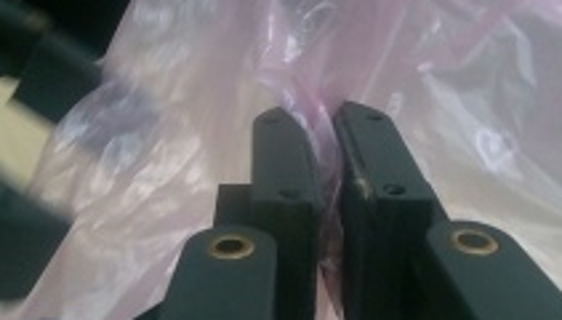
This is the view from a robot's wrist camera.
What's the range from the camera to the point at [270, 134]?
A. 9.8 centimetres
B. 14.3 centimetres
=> A. 9.8 centimetres
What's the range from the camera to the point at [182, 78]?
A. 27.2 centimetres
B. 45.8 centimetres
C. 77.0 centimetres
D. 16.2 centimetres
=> D. 16.2 centimetres
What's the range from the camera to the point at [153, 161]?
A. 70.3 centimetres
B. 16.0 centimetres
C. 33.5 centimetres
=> B. 16.0 centimetres
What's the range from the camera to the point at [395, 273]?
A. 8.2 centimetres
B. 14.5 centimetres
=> A. 8.2 centimetres
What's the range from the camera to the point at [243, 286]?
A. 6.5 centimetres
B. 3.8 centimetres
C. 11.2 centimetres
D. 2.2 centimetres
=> A. 6.5 centimetres
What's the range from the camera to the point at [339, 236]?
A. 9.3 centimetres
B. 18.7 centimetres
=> A. 9.3 centimetres
